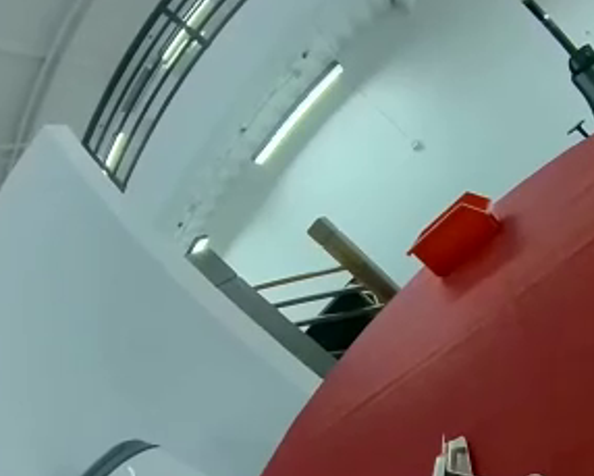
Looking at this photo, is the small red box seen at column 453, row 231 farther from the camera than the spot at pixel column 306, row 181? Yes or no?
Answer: no
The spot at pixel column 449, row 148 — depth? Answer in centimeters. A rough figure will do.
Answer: roughly 314 cm
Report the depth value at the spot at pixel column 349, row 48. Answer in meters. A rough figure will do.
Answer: roughly 3.39 m
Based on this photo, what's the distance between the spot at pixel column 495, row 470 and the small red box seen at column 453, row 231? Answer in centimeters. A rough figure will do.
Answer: roughly 37 cm
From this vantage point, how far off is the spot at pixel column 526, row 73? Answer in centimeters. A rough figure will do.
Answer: roughly 273 cm
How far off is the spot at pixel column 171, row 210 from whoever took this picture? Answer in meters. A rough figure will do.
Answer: roughly 3.42 m
